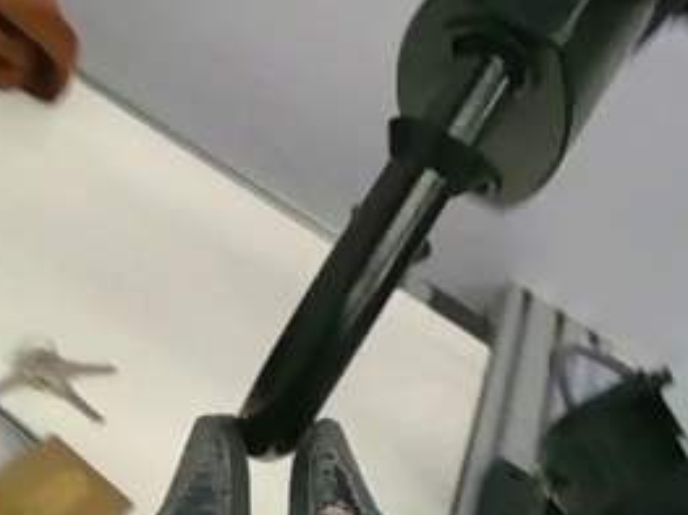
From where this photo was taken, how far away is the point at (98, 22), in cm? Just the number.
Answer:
82.1
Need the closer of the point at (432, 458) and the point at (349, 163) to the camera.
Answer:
point at (432, 458)
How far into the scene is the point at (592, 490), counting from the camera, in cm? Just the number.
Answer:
51.2
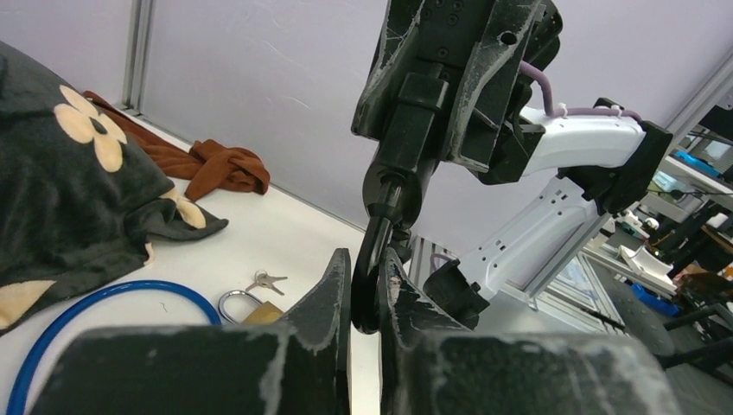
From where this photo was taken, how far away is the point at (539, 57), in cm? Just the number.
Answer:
28.6
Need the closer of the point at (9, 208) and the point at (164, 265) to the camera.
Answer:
point at (9, 208)
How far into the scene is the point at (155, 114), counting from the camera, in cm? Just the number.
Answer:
85.7
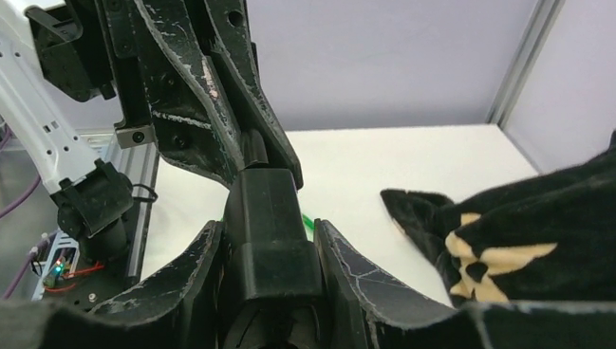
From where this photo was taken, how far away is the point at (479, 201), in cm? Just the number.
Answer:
55.1
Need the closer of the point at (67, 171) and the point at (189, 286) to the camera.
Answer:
point at (189, 286)
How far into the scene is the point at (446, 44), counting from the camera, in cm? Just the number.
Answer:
79.9
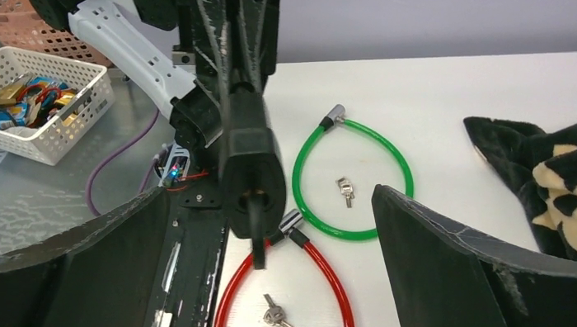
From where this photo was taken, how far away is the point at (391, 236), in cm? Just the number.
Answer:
12.8
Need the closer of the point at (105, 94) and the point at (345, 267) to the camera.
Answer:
point at (345, 267)
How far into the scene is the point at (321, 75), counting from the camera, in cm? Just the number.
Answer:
74.1
